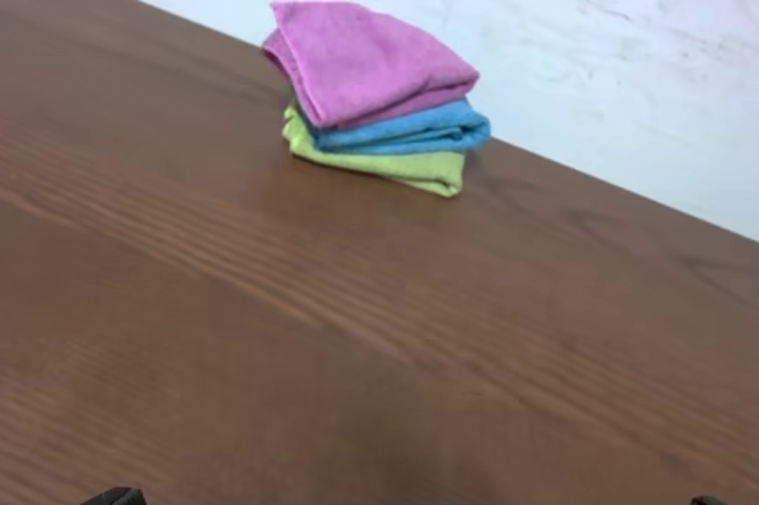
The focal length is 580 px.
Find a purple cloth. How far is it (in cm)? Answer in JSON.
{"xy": [373, 71], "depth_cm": 44.9}
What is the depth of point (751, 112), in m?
0.56
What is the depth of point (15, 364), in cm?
27.8
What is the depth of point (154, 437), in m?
0.27
